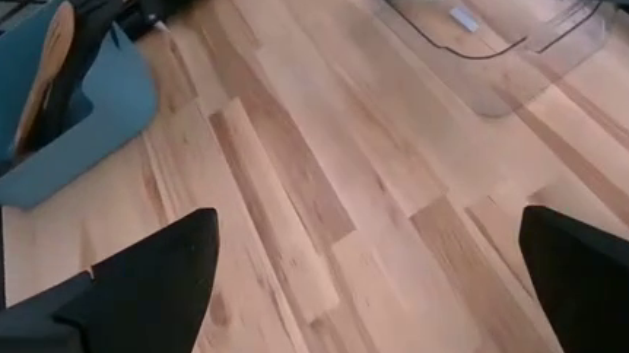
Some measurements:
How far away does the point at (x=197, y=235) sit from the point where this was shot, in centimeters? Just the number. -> 9.3
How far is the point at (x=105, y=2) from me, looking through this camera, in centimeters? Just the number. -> 47.6
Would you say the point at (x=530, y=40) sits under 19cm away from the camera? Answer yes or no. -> No
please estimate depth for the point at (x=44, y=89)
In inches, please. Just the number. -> 21.7
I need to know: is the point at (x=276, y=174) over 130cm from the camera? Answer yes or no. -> No
